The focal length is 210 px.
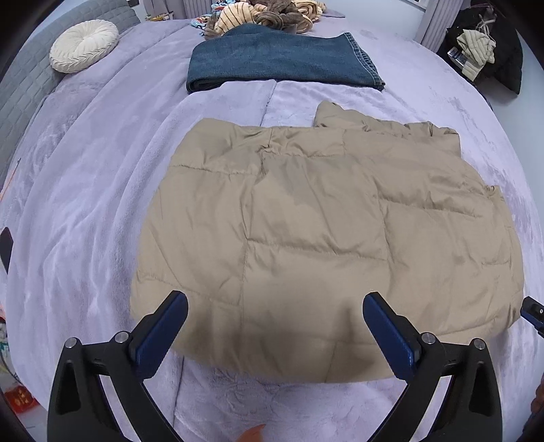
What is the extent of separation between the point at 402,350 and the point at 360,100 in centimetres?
41.3

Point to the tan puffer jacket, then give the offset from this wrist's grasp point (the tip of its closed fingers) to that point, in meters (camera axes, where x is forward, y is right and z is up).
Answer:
[323, 238], offset (0.048, 0.043, 0.029)

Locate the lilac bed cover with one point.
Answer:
[85,190]

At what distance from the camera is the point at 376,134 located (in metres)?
0.224

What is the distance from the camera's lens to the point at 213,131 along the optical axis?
23.8cm

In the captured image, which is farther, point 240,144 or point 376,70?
point 376,70

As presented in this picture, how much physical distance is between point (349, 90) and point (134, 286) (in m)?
0.471

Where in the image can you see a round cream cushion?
(83, 46)

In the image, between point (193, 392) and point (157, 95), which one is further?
point (157, 95)

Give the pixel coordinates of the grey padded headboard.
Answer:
(23, 81)

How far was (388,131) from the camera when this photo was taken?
0.773 ft

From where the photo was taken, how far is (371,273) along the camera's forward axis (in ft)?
0.549

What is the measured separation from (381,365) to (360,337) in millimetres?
39

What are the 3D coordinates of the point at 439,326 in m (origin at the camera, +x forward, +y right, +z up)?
(0.145, 0.165, -0.095)

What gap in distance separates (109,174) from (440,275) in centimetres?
45.0

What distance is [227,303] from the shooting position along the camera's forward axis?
0.544 ft

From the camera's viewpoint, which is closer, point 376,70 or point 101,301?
point 101,301

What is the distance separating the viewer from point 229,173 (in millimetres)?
207

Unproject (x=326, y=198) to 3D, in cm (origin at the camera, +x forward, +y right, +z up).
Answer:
(19.2, 4.9, 3.1)

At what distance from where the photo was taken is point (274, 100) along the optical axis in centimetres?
31.3

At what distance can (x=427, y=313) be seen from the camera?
150 mm
